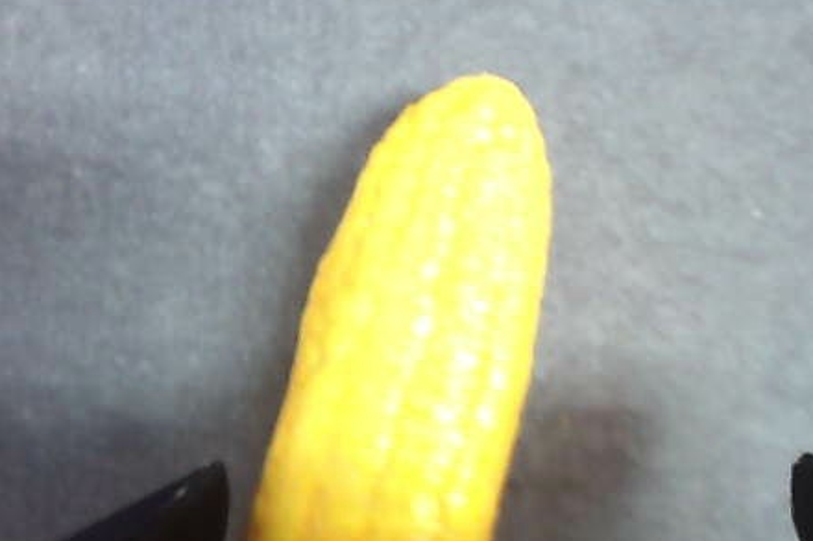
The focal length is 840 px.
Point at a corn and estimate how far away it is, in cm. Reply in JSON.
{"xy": [409, 447], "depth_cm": 12.7}
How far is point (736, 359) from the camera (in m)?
0.17
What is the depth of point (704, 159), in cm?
17.1
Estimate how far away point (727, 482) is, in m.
0.17
